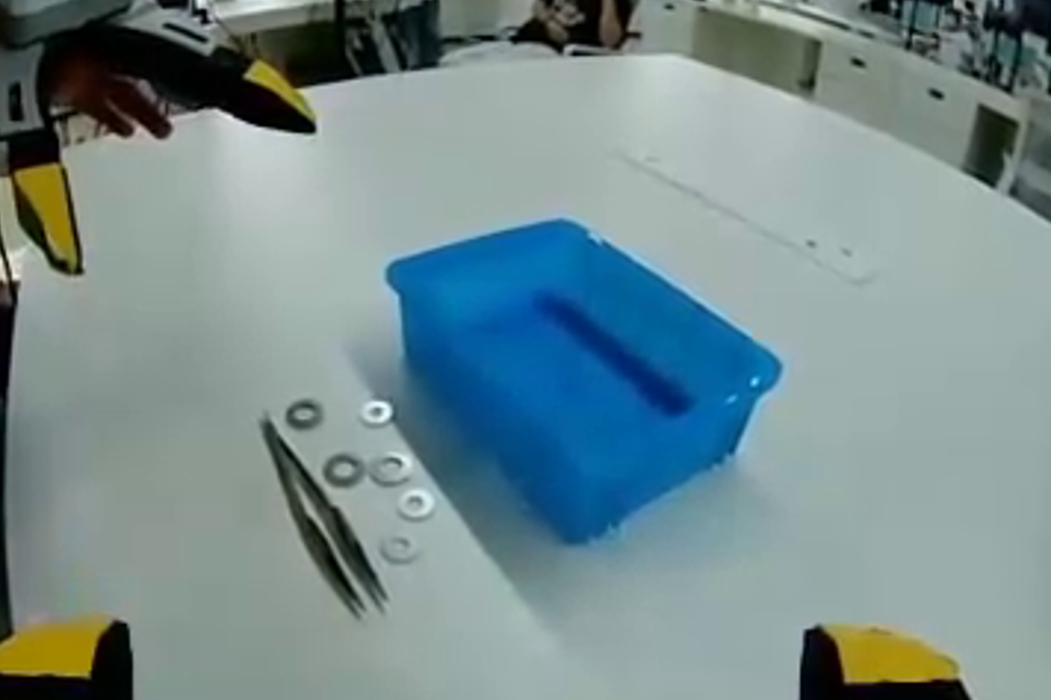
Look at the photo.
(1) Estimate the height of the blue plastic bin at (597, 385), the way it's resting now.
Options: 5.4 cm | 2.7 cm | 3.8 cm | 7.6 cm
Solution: 5.4 cm
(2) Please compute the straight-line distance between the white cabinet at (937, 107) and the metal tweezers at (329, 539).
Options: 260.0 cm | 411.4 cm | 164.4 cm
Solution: 260.0 cm
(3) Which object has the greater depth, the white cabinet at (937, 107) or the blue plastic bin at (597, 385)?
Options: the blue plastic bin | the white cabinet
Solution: the white cabinet
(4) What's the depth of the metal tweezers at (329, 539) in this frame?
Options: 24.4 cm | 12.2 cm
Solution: 24.4 cm
